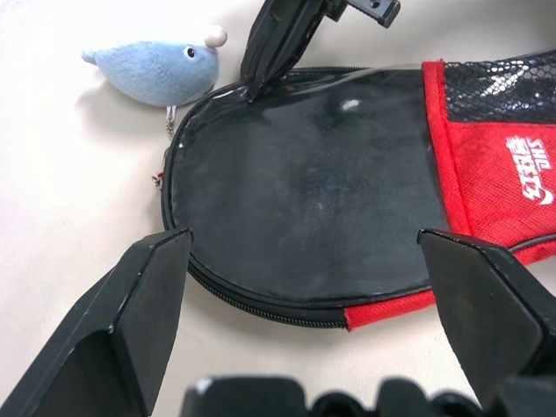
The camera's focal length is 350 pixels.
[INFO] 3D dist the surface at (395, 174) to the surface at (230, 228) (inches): 4
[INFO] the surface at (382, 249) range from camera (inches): 7
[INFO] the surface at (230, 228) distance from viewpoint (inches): 7
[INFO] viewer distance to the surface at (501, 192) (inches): 7
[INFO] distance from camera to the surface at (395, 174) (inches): 8
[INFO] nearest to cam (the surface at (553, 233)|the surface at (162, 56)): surface at (553, 233)
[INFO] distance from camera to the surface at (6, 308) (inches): 8
